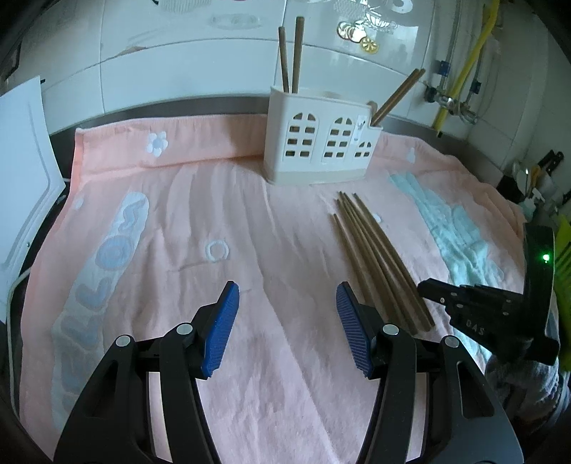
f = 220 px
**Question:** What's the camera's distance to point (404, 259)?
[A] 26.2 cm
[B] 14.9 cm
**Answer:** A

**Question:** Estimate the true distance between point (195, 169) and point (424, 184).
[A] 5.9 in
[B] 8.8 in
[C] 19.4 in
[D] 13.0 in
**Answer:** C

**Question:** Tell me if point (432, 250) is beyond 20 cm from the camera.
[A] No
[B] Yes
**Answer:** B

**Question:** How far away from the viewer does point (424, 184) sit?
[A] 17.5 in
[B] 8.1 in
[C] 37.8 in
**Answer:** A

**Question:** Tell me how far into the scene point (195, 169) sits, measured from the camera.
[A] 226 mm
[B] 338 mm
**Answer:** B

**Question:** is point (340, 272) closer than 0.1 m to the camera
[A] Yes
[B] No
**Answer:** B

